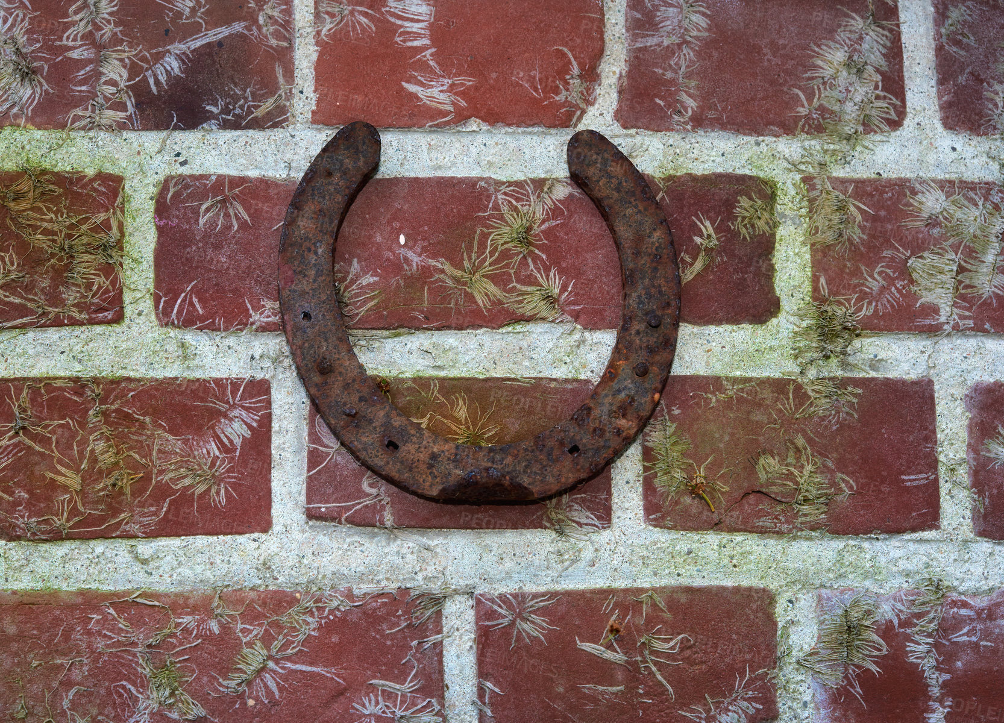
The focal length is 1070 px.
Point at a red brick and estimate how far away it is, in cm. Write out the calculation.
Location: (446, 239)
Edge pixels: (155, 254), (772, 249)
Size in pixels = √((772 - 155)² + (254 - 249)²) = 617 px
True size ≈ 22.5 cm
Depth = focal length · true size / size in pixels = 1070 · 22.5 / 617 = 39.0 cm
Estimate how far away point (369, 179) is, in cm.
39.0
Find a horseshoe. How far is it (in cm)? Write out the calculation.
Location: (426, 447)
Edge pixels: (282, 314), (671, 356)
Size in pixels = √((671 - 282)² + (356 - 314)²) = 391 px
True size ≈ 13.7 cm
Depth = focal length · true size / size in pixels = 1070 · 13.7 / 391 = 37.5 cm
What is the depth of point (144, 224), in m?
0.39
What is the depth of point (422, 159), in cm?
39.1
